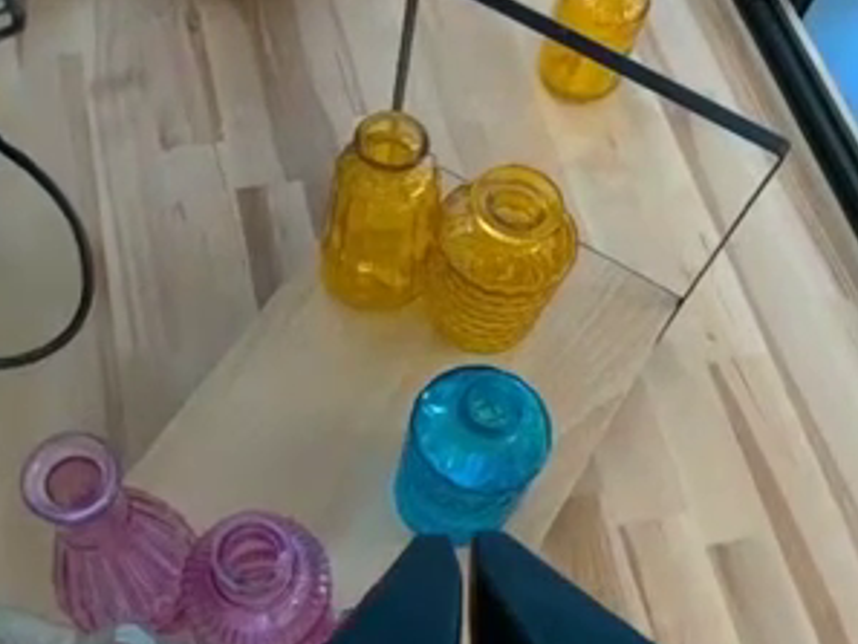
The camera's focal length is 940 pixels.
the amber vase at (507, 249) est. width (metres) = 0.063
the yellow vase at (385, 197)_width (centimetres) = 5.4
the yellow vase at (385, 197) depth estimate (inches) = 18.0
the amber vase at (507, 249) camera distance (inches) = 17.6
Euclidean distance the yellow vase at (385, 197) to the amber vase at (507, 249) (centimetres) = 6.4
